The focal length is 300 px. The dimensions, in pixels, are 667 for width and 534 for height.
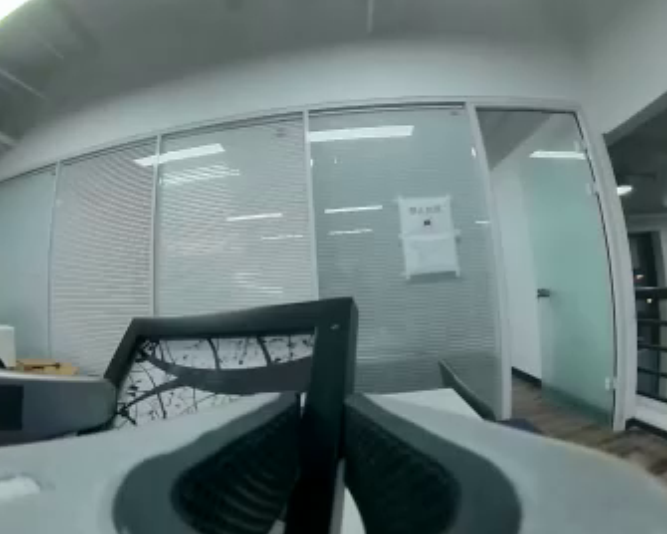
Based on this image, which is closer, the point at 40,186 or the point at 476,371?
the point at 476,371

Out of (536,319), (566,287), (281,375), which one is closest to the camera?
(281,375)

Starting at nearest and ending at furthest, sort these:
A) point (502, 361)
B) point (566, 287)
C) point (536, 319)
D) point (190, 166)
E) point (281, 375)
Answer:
point (281, 375), point (502, 361), point (190, 166), point (566, 287), point (536, 319)

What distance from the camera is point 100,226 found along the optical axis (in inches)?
76.94

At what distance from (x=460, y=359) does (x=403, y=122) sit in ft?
5.197

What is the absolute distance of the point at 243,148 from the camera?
1.933 meters

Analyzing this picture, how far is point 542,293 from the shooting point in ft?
8.640

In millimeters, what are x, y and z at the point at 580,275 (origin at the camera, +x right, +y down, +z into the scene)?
(2015, 97, 2106)

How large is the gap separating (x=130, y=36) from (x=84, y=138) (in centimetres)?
108.0

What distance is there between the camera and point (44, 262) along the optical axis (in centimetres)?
197.4

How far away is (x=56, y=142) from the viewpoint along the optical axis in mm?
2034

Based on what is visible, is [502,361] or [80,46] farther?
[80,46]

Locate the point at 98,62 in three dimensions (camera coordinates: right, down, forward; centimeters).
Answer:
(-224.3, -194.6, 204.2)

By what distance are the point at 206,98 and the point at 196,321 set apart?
2392mm

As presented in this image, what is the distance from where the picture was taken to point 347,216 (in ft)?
6.123

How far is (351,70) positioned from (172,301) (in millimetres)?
2067

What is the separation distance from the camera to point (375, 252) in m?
1.844

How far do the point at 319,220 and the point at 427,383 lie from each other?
1.217 m

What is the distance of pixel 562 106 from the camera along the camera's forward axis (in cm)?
184.2

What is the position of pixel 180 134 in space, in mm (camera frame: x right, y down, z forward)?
(-1142, -986, 1964)

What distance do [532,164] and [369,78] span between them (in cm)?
163.5

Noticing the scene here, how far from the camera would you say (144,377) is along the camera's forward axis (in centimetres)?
15.7

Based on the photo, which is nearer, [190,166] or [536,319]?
[190,166]
